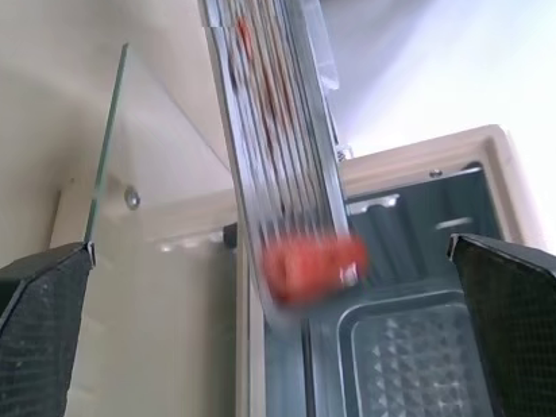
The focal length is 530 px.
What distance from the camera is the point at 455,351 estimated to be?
16.77 inches

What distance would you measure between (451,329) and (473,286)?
1.185 ft

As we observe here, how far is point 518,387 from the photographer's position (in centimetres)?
8.0

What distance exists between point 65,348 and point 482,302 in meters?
0.070

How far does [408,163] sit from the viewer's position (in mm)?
349

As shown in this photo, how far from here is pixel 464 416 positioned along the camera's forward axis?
40.5 centimetres

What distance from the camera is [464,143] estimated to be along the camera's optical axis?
1.085 feet

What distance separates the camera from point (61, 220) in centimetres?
23.9

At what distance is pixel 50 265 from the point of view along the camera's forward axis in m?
0.079

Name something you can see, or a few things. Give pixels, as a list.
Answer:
- sausage [308,263]

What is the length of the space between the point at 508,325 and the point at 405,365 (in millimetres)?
378

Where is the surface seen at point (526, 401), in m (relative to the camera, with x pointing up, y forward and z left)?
(-0.028, 0.078, -0.036)

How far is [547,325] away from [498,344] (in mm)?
14

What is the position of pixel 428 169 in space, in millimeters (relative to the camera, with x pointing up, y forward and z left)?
(25, 345, -95)

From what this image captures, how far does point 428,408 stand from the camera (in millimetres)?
418
